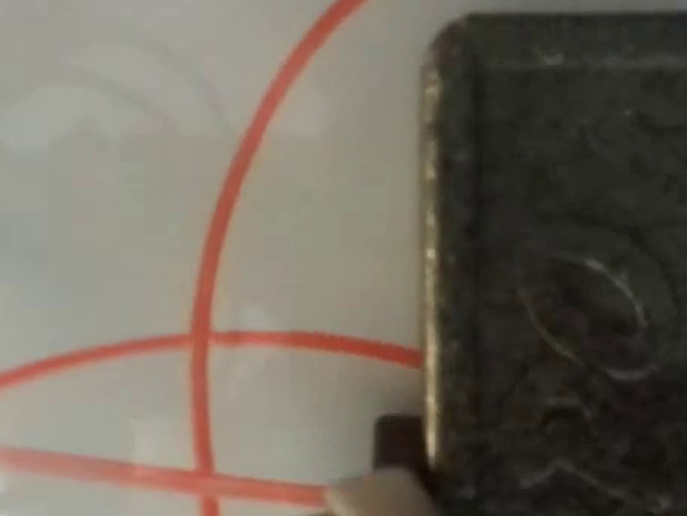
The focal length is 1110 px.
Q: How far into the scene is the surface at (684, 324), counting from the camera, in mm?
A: Approximately 134 mm
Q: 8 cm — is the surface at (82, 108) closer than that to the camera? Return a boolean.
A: False
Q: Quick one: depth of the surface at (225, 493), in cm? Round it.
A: Approximately 17 cm
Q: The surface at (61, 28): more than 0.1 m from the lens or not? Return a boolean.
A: True
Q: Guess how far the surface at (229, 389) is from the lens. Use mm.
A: Approximately 170 mm
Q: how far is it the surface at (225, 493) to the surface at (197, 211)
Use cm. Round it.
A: Approximately 4 cm
